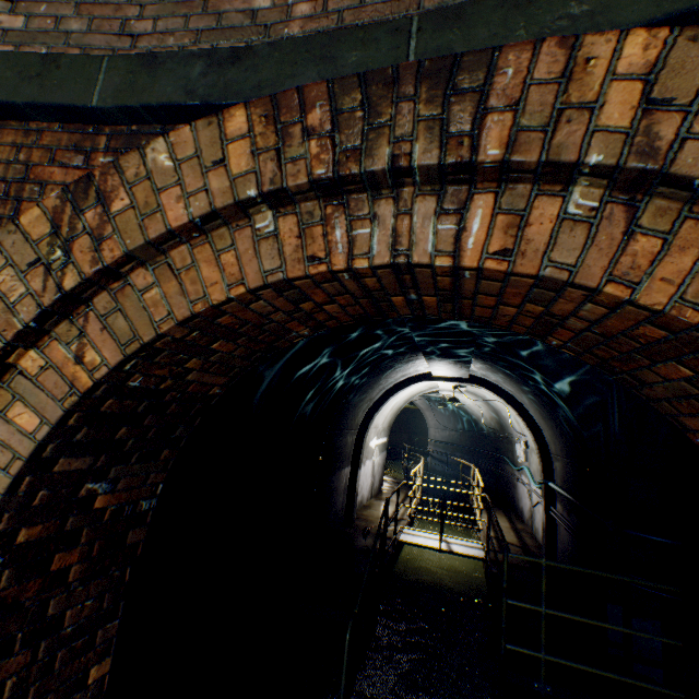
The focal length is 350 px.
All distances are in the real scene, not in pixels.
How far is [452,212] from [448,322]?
275 centimetres

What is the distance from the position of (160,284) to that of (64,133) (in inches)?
37.6

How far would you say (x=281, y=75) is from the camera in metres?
1.41

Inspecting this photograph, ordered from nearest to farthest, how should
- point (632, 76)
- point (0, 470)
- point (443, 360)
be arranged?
point (632, 76), point (0, 470), point (443, 360)

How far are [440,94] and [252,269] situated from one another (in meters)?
0.91

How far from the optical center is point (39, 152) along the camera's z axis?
1.65 m

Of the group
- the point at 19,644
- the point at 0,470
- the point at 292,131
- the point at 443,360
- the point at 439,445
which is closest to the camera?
the point at 292,131

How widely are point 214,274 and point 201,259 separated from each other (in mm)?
91

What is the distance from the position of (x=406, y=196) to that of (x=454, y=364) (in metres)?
5.64

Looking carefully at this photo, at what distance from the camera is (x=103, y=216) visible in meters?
1.40

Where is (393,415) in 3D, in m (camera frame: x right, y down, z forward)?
(1.64, 2.45, 12.98)

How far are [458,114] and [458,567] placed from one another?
10.5 m

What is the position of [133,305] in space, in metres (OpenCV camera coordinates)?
(-0.91, -0.19, 1.47)

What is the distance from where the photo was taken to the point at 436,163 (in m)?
1.14

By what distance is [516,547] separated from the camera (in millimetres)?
8055

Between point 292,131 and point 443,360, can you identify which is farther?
point 443,360

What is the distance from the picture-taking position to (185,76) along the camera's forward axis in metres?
1.51

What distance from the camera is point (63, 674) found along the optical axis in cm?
177

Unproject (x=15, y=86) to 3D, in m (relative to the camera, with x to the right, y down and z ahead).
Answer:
(-1.52, -1.20, 1.59)

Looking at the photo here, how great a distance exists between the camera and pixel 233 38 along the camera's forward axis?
1647mm

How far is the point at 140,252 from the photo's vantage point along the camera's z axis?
4.62ft

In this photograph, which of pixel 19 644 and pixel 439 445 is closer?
pixel 19 644

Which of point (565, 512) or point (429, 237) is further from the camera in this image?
point (565, 512)
